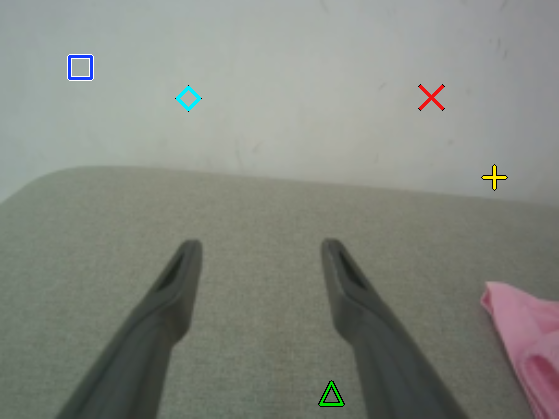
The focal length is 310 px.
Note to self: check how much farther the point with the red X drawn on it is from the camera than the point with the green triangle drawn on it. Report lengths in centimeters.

about 31.4 centimetres

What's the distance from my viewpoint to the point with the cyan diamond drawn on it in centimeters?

about 53.0 centimetres

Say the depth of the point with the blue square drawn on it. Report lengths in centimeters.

about 50.1 centimetres

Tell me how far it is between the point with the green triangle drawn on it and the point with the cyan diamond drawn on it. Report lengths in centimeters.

about 49.6 centimetres

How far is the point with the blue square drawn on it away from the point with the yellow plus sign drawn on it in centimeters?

about 79.6 centimetres

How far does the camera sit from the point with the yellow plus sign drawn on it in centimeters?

about 60.8 centimetres

